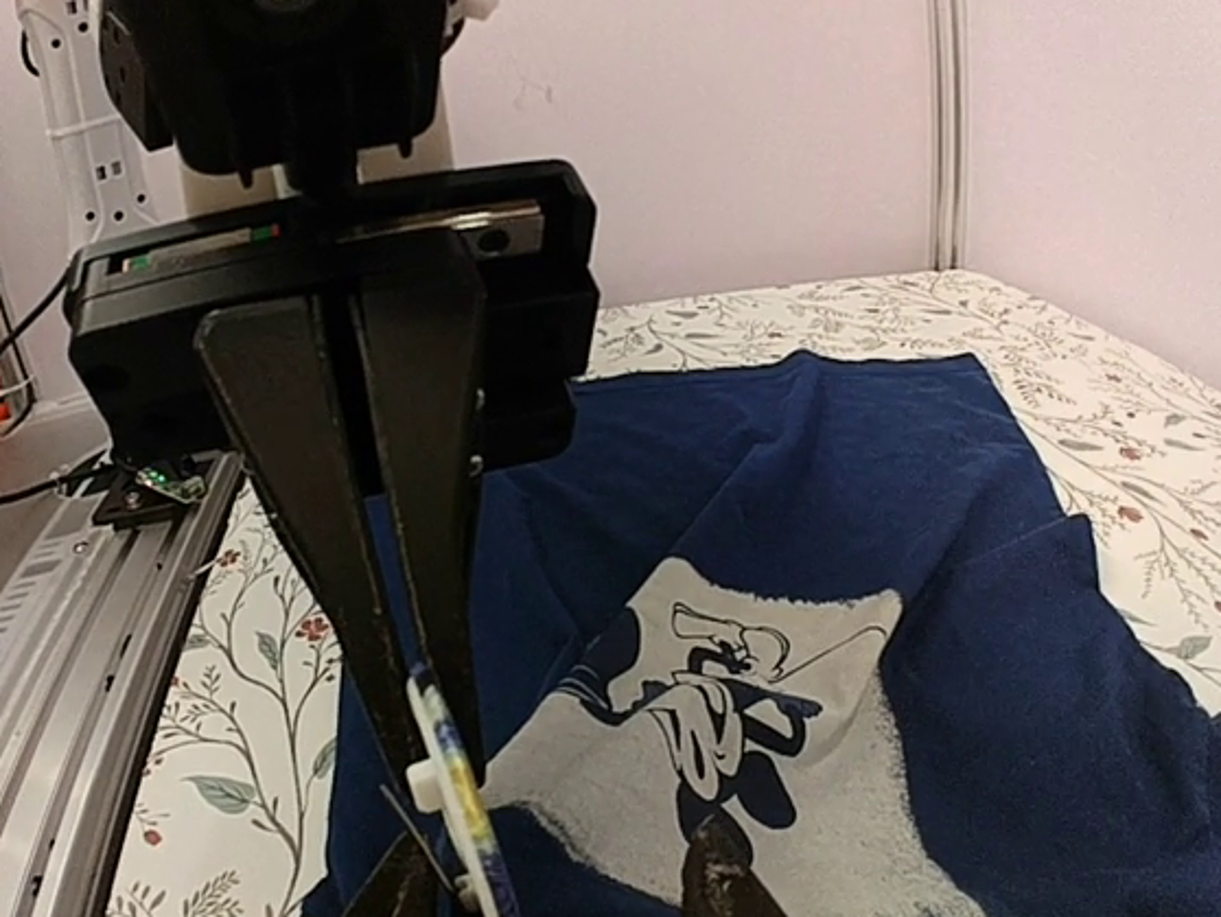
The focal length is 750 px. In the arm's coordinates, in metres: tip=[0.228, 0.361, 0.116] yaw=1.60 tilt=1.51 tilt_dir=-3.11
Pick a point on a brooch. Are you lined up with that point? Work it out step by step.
Brooch: pixel (462, 828)
Where the gripper would land, going straight down: below the picture
Error right in the picture ≈ -0.009 m
Error up in the picture ≈ -0.007 m (measured in the arm's xy plane; from this camera angle, the point appears above the landing spot)
Picture right, in the arm's axes = (cos(yaw), sin(yaw)) = (cos(1.60), sin(1.60)) = (-0.029, 1.000)
Picture up, in the arm's axes = (-sin(yaw), cos(yaw)) = (-1.000, -0.029)
Move = error right × picture right + error up × picture up = -0.009 × (-0.029, 1.000) + (-0.007) × (-1.000, -0.029) = (0.007, -0.009) m
Target = tip + move = (0.228, 0.361) + (0.007, -0.009) = (0.235, 0.352) m
Distance to move = √(0.007² + (-0.009)²) = 0.011 m
Lined up (within 0.02 m)? 0.011 < 0.02, so yes
